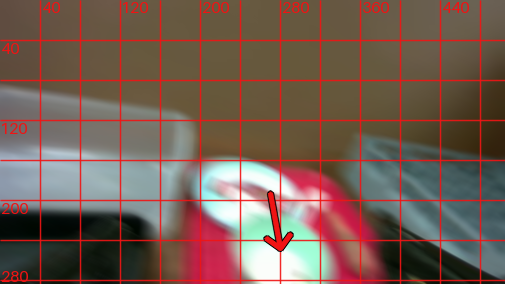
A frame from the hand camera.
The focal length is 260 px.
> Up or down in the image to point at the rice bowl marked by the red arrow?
down
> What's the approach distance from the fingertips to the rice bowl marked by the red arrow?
~17.8 centimetres
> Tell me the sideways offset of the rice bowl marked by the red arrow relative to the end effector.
right by 3.8 centimetres
